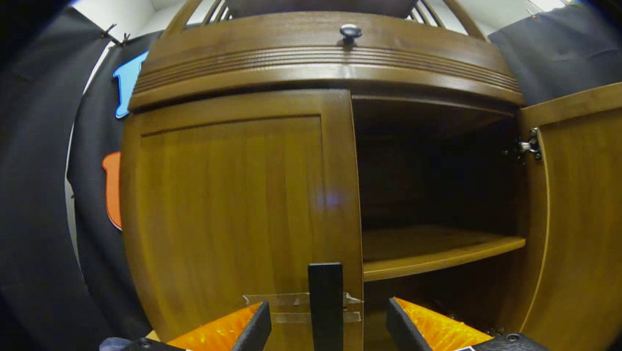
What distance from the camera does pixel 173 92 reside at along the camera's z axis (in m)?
0.211

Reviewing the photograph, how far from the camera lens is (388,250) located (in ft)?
0.919

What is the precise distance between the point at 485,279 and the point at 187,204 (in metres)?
0.456

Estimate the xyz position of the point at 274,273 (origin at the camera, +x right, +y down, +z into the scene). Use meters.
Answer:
(-0.038, 0.107, 0.210)

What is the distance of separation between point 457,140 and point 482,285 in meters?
0.314

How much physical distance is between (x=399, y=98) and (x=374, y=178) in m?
0.326

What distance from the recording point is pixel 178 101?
0.698 feet

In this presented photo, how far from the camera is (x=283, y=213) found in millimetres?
215

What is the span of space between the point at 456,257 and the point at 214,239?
25.9 centimetres

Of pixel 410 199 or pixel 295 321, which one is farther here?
pixel 410 199

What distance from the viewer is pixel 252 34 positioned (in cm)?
23.1

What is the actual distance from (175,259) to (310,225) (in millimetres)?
152

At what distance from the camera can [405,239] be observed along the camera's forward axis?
33.6 centimetres

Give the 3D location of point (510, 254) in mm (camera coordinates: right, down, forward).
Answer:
(290, 122, 233)

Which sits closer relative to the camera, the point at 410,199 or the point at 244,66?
the point at 244,66

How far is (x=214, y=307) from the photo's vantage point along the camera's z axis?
20.4cm

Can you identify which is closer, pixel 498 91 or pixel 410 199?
pixel 498 91

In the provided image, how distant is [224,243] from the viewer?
0.210 meters

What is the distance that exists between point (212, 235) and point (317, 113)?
169 mm

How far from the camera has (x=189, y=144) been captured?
0.213 meters

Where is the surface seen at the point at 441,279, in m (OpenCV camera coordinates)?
(0.300, 0.265, 0.430)
